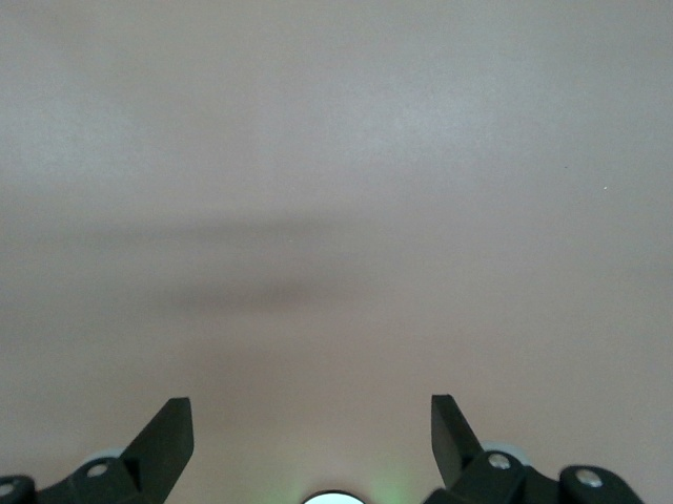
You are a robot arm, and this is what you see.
camera-to-point [367, 453] distance: 694 mm
depth to point [538, 302]: 623 mm
sensor-to-point [241, 293] distance: 634 mm
real distance point [443, 162] to point [93, 296]: 579 mm
point [606, 374] z-depth: 646 mm
Euclidean distance point [478, 377] to point [367, 453]: 230 mm
depth reading for point [443, 162]: 578 mm
